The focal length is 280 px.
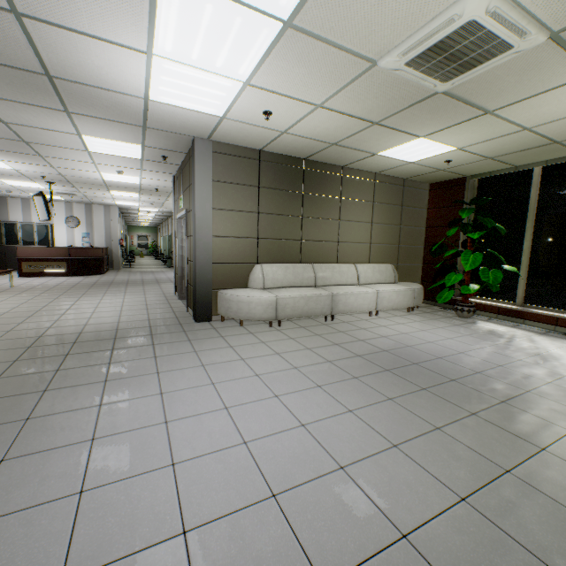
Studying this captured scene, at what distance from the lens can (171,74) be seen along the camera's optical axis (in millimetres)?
3111

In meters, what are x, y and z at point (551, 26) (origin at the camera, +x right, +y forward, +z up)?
(2.17, 2.29, 2.08)

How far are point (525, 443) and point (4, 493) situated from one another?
3519mm

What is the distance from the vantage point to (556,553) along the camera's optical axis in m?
1.39

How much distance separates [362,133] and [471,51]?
2047mm

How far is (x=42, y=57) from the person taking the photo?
2.91 metres

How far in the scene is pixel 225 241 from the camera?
5.37 metres

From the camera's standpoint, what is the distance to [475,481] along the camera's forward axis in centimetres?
181

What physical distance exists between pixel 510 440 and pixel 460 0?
334 centimetres

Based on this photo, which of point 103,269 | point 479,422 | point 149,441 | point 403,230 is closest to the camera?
point 149,441

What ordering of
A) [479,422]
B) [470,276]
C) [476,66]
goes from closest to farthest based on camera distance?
[479,422]
[476,66]
[470,276]

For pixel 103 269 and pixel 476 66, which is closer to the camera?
pixel 476 66

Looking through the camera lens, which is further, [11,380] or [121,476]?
[11,380]

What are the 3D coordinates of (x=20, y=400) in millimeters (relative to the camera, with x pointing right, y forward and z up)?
(-2376, 2564, -1062)

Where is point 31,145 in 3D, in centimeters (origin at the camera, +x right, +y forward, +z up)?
(-497, 559, 272)

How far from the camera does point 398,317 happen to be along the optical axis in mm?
6168

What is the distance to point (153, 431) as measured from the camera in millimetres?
2197

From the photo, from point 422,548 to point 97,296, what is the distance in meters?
8.33

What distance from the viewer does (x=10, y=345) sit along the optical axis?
3.88 metres

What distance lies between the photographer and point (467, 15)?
2.15 m

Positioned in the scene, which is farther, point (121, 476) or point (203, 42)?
point (203, 42)

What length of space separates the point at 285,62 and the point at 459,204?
6070 mm

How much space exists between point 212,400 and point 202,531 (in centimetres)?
126
